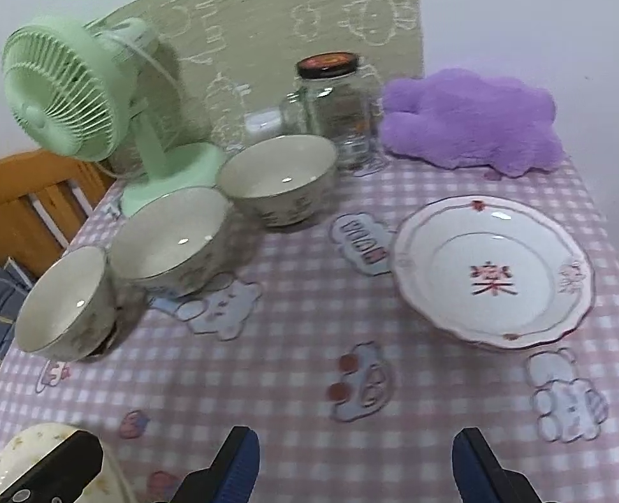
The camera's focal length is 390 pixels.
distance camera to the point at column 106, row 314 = 32 cm
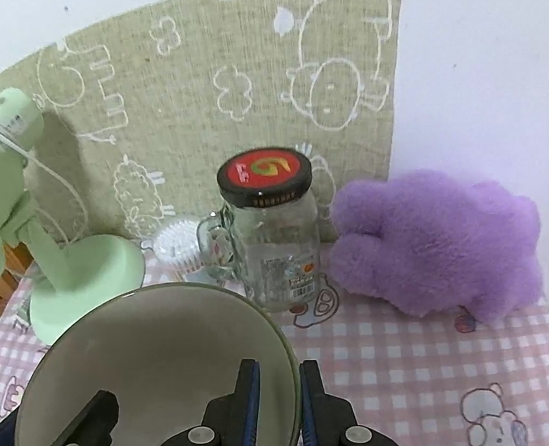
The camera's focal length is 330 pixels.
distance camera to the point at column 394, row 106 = 28 cm
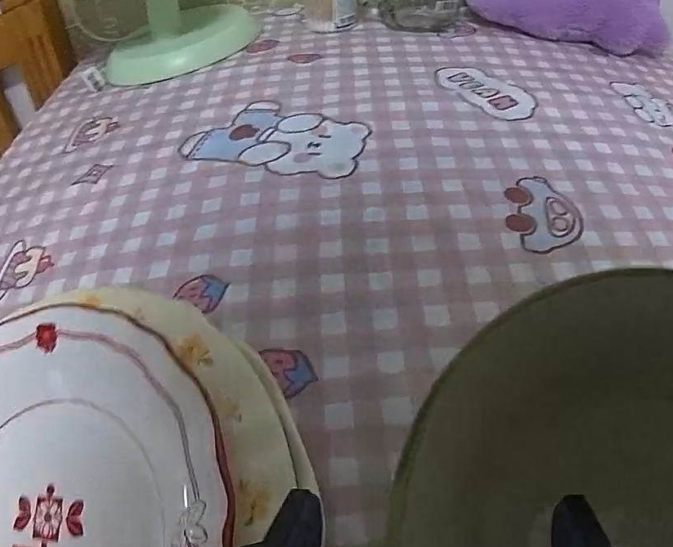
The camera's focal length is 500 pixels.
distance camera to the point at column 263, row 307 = 24 cm
